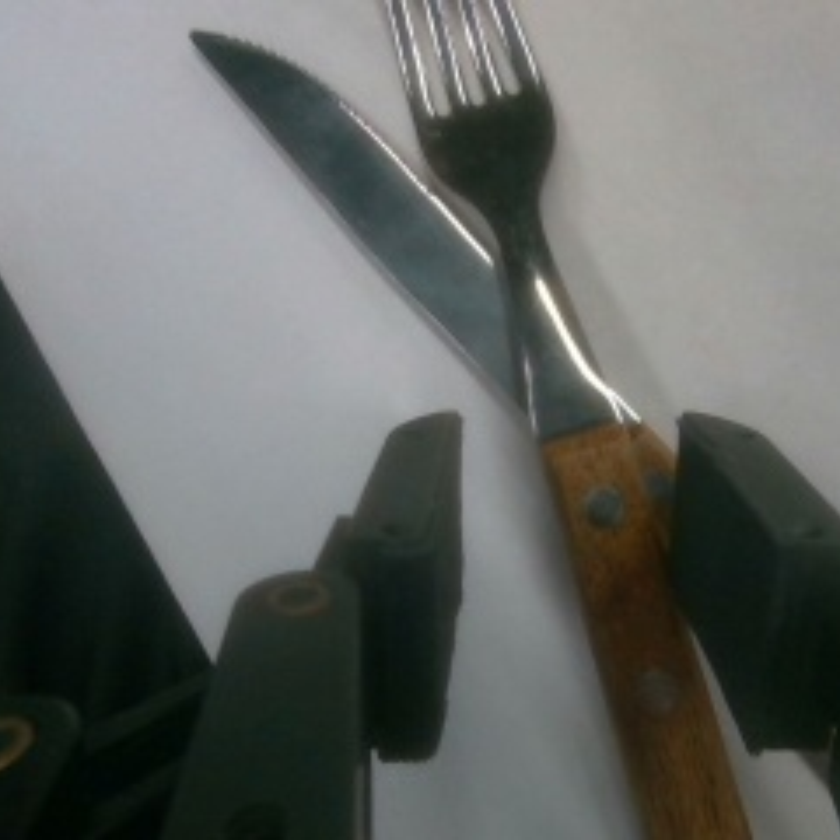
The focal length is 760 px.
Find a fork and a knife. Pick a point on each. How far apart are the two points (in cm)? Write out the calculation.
Fork: at (495, 159), depth ≈ 13.3 cm
Knife: at (358, 180), depth ≈ 13.4 cm
Offset across the image ≈ 2.4 cm
Depth offset = 13.4 − 13.3 = 0.1 cm
Straight-line distance = √(offset across the image² + depth offset²) = √(2.4² + 0.1²) = 2.4 cm
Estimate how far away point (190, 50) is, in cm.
14.3
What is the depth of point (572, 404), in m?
0.116
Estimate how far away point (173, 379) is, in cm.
13.6
